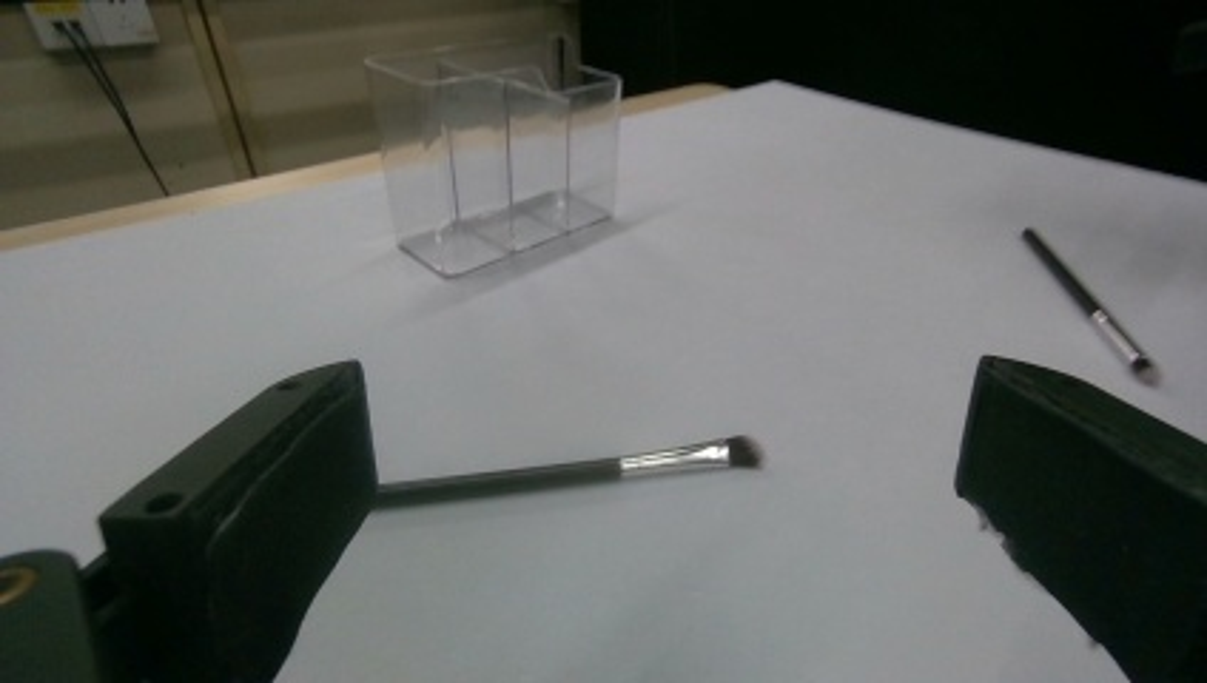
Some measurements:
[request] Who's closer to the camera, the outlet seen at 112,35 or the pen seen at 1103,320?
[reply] The pen
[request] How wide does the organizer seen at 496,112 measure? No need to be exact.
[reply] 129 millimeters
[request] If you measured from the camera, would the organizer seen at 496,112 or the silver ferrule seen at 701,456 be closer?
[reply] The silver ferrule
